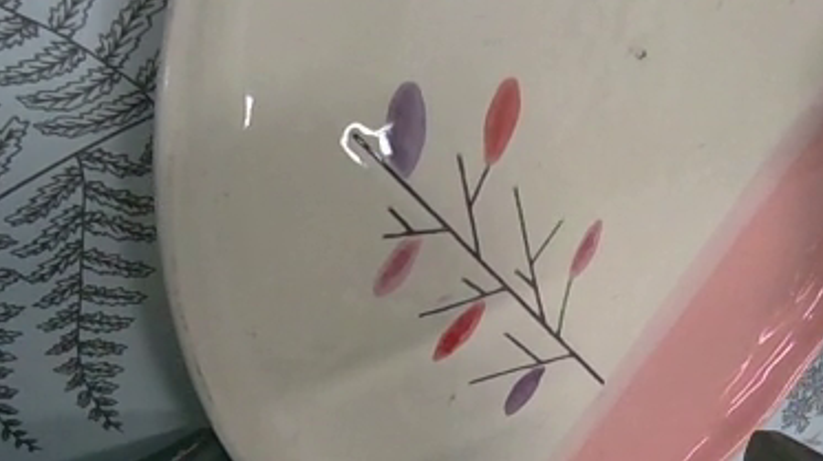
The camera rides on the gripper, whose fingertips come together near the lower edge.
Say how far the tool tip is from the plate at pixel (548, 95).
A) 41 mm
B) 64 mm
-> B
